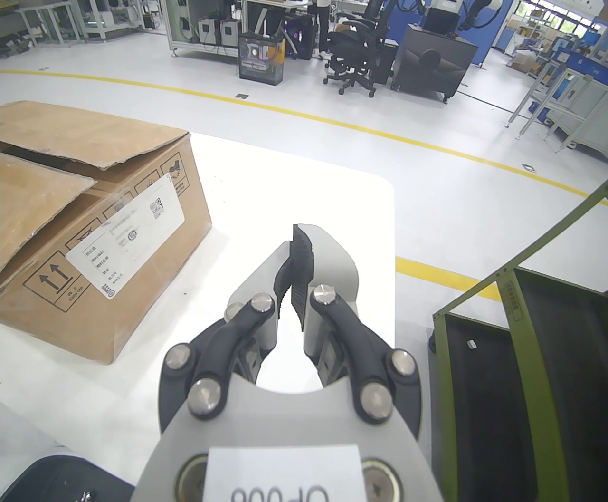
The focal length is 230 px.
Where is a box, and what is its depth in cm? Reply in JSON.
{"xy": [104, 209], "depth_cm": 19.2}
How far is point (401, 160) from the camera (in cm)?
183.2
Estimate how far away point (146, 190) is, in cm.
22.7
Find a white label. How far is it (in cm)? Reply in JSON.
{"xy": [125, 241], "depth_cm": 22.1}
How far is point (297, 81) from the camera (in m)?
2.72
